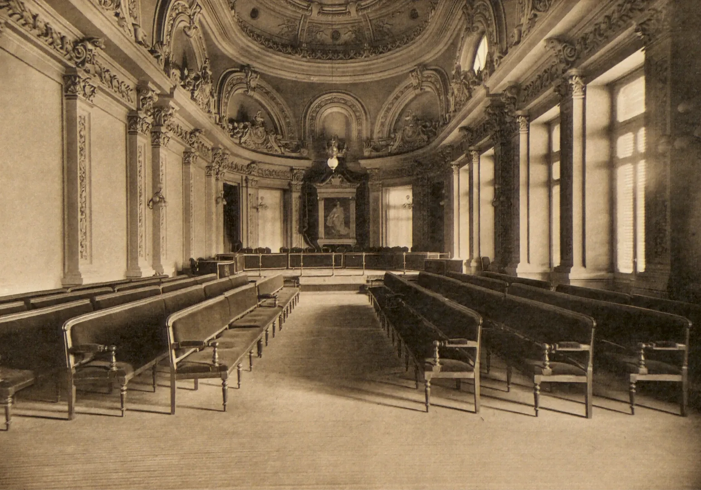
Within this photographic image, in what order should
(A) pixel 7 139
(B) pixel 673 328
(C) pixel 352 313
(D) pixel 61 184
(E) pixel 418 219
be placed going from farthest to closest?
(E) pixel 418 219, (C) pixel 352 313, (D) pixel 61 184, (A) pixel 7 139, (B) pixel 673 328

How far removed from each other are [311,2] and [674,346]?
16647mm

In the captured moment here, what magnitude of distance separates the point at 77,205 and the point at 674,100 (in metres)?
8.66

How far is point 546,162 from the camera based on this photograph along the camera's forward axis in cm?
950

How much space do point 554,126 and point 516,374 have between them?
650 centimetres

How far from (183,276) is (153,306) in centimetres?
459

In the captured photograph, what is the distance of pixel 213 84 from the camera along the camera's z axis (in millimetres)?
15539

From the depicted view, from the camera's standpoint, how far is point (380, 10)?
1652cm

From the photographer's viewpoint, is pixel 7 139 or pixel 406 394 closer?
pixel 406 394

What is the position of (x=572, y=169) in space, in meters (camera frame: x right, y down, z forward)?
(3.81, -1.29, 7.46)

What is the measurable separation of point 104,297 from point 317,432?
126 inches

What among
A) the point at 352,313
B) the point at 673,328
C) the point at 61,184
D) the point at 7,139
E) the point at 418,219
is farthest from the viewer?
the point at 418,219

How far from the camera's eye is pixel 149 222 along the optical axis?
10.1 metres

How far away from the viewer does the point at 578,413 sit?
346cm

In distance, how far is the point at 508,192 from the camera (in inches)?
411

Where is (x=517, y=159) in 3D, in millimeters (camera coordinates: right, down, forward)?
(3811, -1957, 9969)

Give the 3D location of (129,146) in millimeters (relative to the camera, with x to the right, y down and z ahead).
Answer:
(-4696, -2088, 9258)

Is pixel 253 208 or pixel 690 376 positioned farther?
pixel 253 208

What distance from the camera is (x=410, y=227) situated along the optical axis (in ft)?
63.8

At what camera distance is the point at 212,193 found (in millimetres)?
15141

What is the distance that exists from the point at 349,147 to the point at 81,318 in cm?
1725

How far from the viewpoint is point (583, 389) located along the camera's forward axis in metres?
4.04

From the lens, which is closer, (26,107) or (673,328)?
(673,328)
